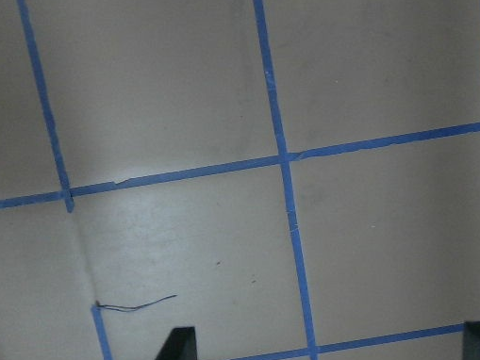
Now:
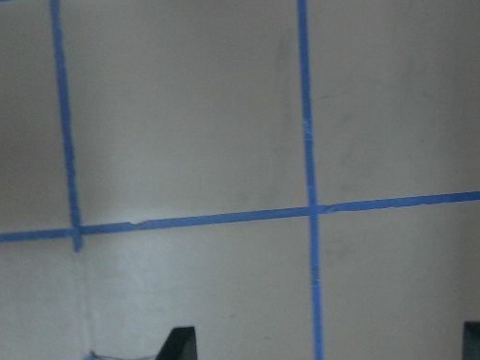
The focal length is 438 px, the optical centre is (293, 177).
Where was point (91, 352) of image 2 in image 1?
[96, 302]
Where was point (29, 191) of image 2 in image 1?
[20, 160]
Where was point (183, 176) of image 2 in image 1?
[156, 135]
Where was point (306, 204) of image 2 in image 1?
[277, 153]
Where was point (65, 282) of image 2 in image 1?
[63, 240]
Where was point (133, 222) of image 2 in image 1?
[116, 182]
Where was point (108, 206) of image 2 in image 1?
[92, 169]
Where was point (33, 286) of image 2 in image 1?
[36, 246]
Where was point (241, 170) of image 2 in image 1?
[211, 124]
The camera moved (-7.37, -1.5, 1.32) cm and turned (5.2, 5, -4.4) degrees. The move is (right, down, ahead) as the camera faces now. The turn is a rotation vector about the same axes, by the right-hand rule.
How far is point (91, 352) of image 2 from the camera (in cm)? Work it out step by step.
Match in image 1: (96, 302)
Lens distortion: small
Corrected for the turn = (96, 302) rotated by (-5.2, -5, 4.4) degrees = (30, 335)
Disparity in x = 30 − 91 = -61 px
Pixels from centre = 30 − 293 = -263 px
Depth = (focal length × move right − pixels from centre × move ahead) ÷ disparity = (438 × (-7.37) − (-263) × 1.32) ÷ (-61) = (-3228.06 − (-347.16)) ÷ (-61) = -2880.9 ÷ (-61) = 47.2 cm
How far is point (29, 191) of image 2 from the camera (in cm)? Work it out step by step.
Match in image 1: (20, 160)
Lens distortion: small
Corrected for the turn = (20, 160) rotated by (-5.2, -5, 4.4) degrees = (-35, 176)
Disparity in x = -35 − 29 = -64 px
Pixels from centre = -35 − 293 = -328 px
Depth = (focal length × move right − pixels from centre × move ahead) ÷ disparity = (438 × (-7.37) − (-328) × 1.32) ÷ (-64) = (-3228.06 − (-432.96)) ÷ (-64) = -2795.1 ÷ (-64) = 43.7 cm
